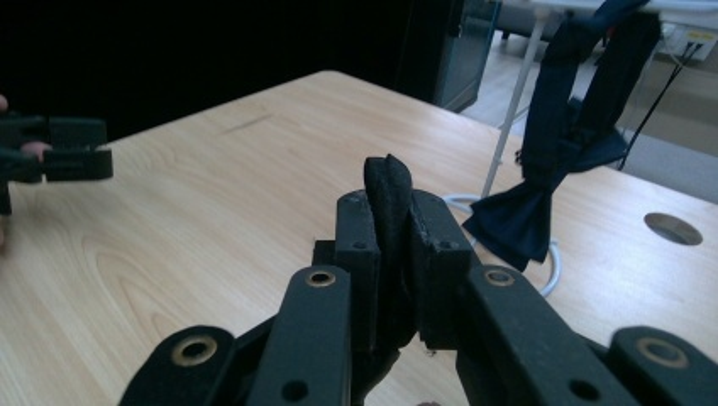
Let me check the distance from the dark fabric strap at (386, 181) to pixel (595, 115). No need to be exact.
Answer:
They're about 16 centimeters apart.
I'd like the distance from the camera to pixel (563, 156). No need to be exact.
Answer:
Around 22 centimeters.
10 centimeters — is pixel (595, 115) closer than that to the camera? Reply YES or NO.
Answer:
NO
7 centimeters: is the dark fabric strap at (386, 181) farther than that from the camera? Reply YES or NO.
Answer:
YES
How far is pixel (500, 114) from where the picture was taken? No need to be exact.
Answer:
The depth is 213 centimeters.
